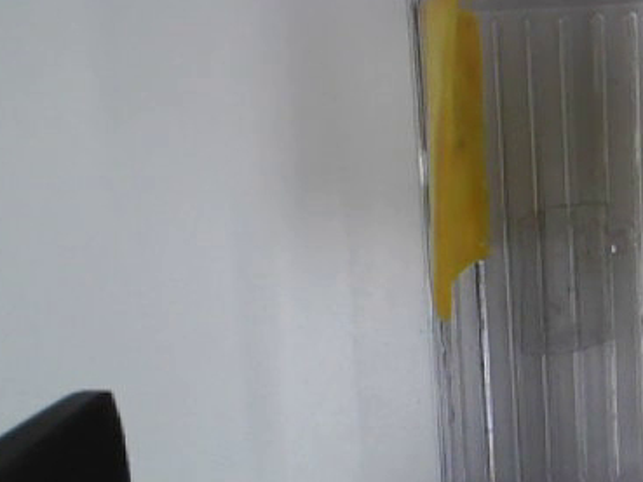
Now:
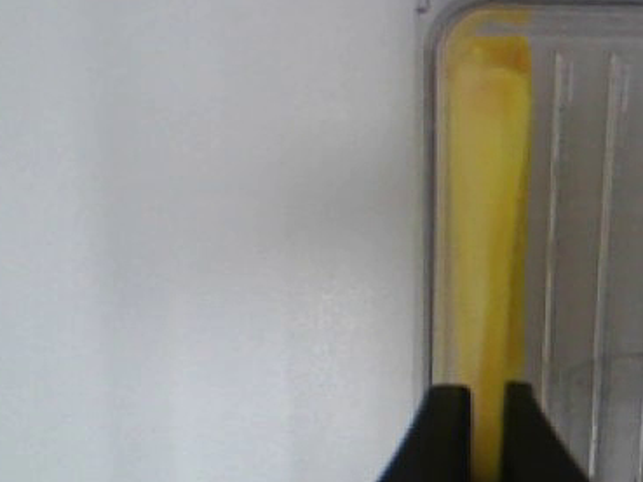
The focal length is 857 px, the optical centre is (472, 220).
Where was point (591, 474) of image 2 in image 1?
[540, 287]
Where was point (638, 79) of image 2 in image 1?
[542, 33]
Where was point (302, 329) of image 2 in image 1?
[353, 204]
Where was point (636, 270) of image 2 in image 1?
[555, 152]
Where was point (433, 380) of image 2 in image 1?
[436, 231]
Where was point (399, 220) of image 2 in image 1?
[407, 131]
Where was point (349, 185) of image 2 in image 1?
[375, 112]
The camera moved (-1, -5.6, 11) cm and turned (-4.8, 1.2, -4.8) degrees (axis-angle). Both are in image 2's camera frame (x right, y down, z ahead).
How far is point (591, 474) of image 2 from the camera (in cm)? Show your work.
Match in image 1: (540, 287)
Lens distortion: small
Corrected for the turn = (540, 287) rotated by (4.8, -1.2, 4.8) degrees = (519, 220)
Disparity in y = 220 − 474 = -254 px
Pixels from centre = 220 − 220 = 0 px
Depth = (focal length × move down − pixels from centre × move ahead) / disparity = (857 × (-5.6) − 0 × 11) / (-254) = (-4799.2 − 0) / (-254) = -4799.2 / (-254) = 18.9 cm
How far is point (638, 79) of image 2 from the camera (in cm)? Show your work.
Match in image 1: (542, 33)
Lens distortion: small
Corrected for the turn = (542, 33) rotated by (4.8, -1.2, 4.8) degrees = (544, -37)
Disparity in y = -37 − 79 = -116 px
Pixels from centre = -37 − 220 = -257 px
Depth = (focal length × move down − pixels from centre × move ahead) / disparity = (857 × (-5.6) − (-257) × 11) / (-116) = (-4799.2 − (-2827)) / (-116) = -1972.2 / (-116) = 17.0 cm
